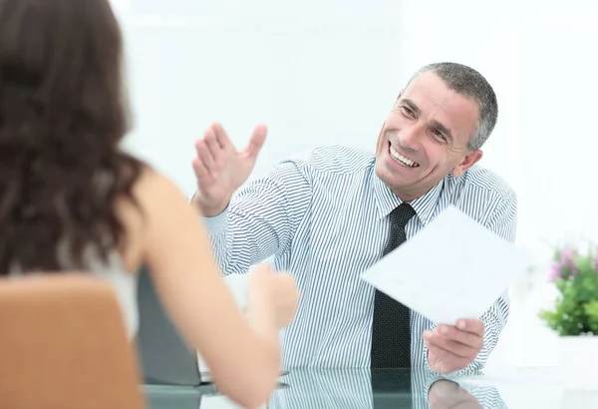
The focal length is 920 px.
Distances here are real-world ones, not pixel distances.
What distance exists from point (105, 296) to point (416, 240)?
43.7 inches

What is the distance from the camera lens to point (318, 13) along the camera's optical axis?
4535mm

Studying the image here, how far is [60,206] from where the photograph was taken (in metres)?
0.96

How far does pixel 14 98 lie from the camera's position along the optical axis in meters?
0.99

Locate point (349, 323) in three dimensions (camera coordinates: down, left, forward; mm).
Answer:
(326, -138, 2504)

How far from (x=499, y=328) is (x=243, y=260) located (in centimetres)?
74

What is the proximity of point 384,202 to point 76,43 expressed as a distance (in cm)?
165

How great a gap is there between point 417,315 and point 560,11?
2.85 m

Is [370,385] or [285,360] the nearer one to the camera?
[370,385]

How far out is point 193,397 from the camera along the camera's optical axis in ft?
5.77

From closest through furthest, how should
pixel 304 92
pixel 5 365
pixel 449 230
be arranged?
pixel 5 365, pixel 449 230, pixel 304 92

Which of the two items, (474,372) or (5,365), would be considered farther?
(474,372)

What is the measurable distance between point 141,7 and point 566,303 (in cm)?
298

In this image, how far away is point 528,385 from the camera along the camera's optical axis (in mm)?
2041

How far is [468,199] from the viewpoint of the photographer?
8.70 ft

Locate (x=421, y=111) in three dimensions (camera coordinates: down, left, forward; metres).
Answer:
(-0.26, -0.34, 2.56)

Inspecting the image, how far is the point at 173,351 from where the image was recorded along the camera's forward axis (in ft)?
4.48

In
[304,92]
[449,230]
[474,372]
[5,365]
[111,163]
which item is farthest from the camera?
[304,92]

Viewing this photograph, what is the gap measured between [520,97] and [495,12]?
1.48ft

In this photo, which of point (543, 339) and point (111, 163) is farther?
point (543, 339)

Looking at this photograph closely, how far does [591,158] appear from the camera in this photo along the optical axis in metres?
4.86

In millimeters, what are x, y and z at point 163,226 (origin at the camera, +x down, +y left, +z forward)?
(25, 153, 1040)

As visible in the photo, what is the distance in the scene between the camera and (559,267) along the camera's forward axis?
86.7 inches
